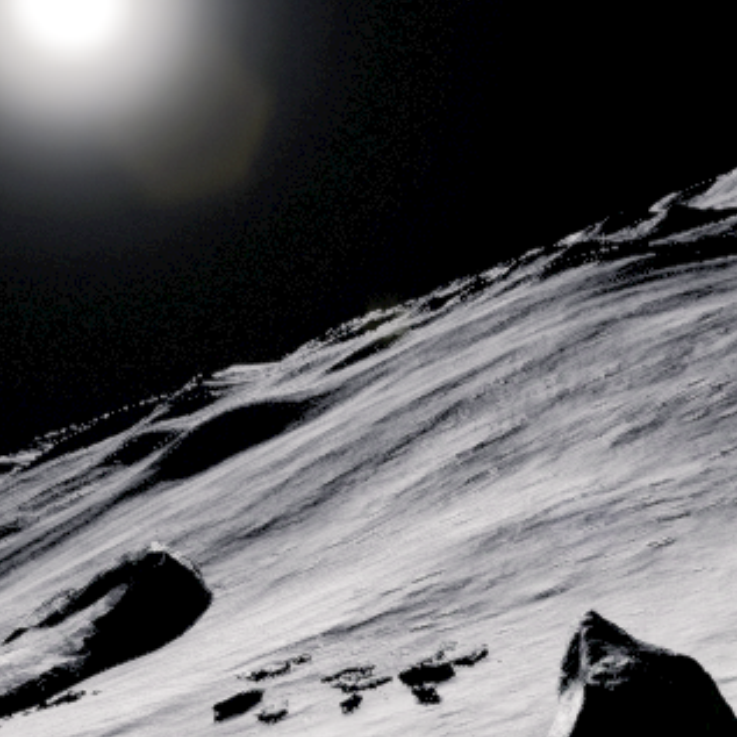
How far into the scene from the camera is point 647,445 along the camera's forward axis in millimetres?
38518

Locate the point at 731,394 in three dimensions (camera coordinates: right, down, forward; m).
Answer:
(21.65, 1.61, 41.72)

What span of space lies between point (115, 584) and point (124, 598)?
4.58 metres

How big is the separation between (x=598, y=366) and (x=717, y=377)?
2071 cm

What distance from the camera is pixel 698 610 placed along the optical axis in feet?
53.4

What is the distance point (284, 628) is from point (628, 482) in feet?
53.0

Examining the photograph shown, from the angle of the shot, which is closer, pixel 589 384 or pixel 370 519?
pixel 370 519

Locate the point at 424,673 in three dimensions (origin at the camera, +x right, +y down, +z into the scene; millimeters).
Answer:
(1373, 7273, 17249)

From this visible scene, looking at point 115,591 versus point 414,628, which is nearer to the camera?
point 414,628

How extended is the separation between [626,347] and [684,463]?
3842 centimetres

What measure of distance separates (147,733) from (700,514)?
18447mm

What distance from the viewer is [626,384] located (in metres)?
55.5

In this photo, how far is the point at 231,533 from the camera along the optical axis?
73612 mm

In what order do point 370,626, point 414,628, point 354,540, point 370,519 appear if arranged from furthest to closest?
1. point 370,519
2. point 354,540
3. point 370,626
4. point 414,628

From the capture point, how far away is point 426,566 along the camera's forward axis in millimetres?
30496

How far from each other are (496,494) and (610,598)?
22785 millimetres

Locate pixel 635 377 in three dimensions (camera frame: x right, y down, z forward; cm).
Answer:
(2119, 87, 5631)

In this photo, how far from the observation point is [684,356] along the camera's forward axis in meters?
55.6

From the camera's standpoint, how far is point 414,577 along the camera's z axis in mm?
29367

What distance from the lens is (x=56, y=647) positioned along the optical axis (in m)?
43.7

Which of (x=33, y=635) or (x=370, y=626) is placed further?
(x=33, y=635)

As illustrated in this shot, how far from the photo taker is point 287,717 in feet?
57.9

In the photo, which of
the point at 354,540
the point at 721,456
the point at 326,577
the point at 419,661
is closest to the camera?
the point at 419,661
